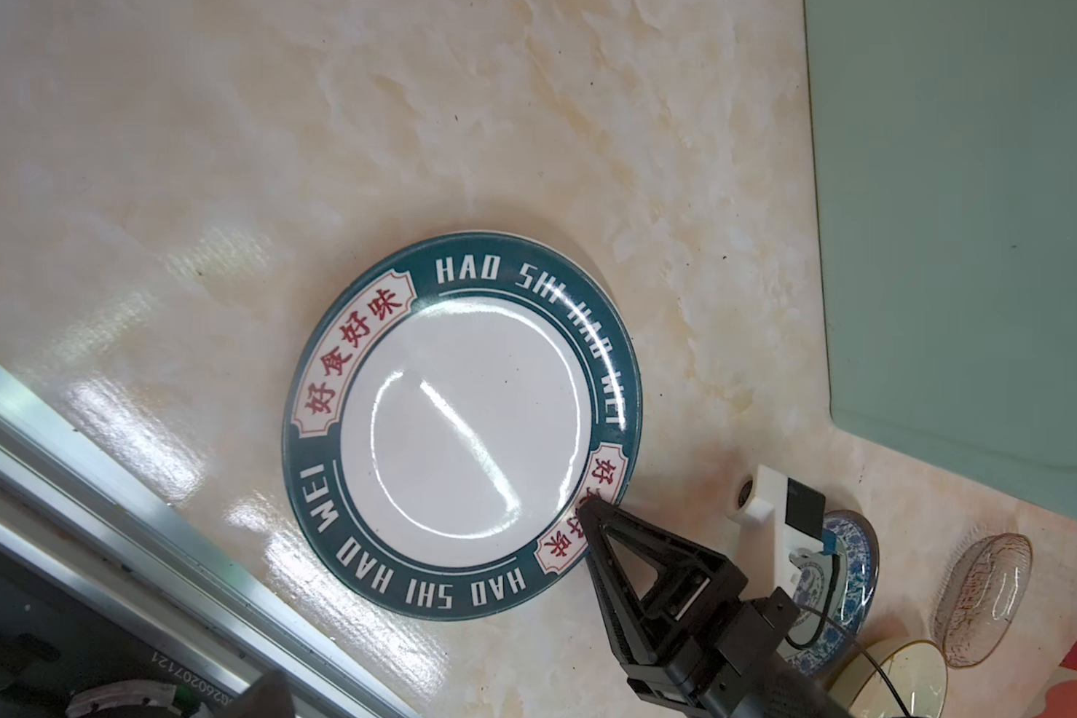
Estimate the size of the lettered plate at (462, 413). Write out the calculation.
True size ≈ 18.3 cm
Opposite edges: (353, 589), (567, 259)
Apparent size = √((567 - 353)² + (589 - 259)²) = 393 px
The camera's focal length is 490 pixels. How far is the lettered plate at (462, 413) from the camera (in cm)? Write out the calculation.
Distance = focal length × true size / apparent size = 490 × 18.3 / 393 = 22.8 cm
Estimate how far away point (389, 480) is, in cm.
24.0
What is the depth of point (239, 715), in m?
0.079
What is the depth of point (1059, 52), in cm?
19.4
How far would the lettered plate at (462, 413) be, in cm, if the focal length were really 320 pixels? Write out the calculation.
Distance = focal length × true size / apparent size = 320 × 18.3 / 393 = 14.9 cm
